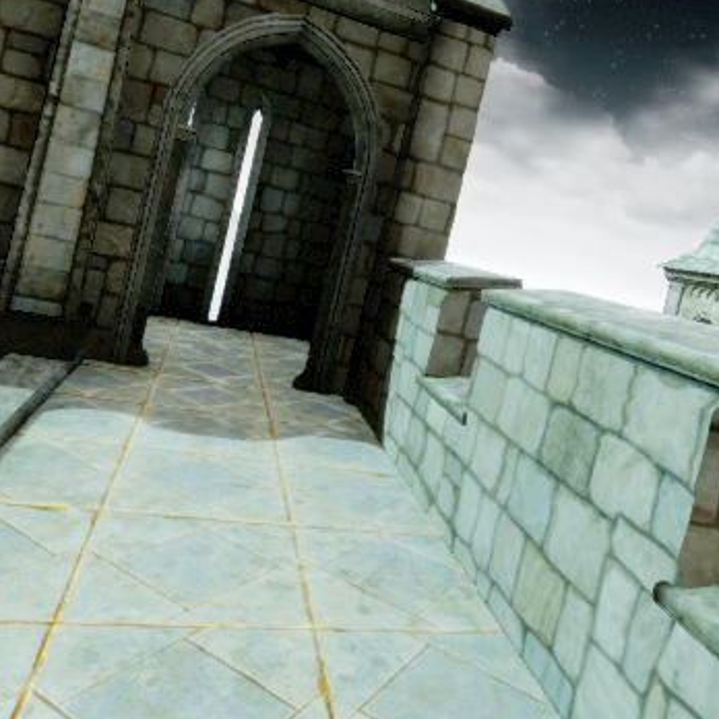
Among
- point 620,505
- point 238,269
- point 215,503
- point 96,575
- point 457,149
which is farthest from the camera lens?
point 238,269

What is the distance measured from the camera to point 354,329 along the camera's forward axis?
7.69 m

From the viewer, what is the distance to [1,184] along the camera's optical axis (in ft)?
22.8

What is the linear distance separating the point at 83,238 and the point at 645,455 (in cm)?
584

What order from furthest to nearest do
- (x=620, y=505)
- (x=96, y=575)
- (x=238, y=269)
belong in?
(x=238, y=269), (x=96, y=575), (x=620, y=505)

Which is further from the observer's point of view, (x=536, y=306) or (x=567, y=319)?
(x=536, y=306)

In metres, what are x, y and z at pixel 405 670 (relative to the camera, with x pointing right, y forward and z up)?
(0.24, 3.11, -1.34)

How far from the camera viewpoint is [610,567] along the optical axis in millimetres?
2733

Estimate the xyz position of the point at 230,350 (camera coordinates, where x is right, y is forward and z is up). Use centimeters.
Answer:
(-161, 910, 18)

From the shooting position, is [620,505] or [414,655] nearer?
[620,505]

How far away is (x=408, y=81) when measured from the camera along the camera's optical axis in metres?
7.16

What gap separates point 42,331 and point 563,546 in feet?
18.0

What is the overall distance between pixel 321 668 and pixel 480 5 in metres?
6.35

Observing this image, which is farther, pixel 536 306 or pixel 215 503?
pixel 215 503

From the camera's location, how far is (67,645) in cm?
296

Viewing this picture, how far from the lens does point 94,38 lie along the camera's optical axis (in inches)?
252

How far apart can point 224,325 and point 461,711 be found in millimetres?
8312

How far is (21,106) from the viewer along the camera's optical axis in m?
6.81

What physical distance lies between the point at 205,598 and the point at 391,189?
505cm

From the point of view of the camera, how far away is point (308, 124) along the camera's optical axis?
10.2 metres

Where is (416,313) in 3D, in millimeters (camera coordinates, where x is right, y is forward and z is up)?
(539, 5902, 436)

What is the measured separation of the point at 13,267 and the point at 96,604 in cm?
450

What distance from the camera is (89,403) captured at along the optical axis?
19.3 ft
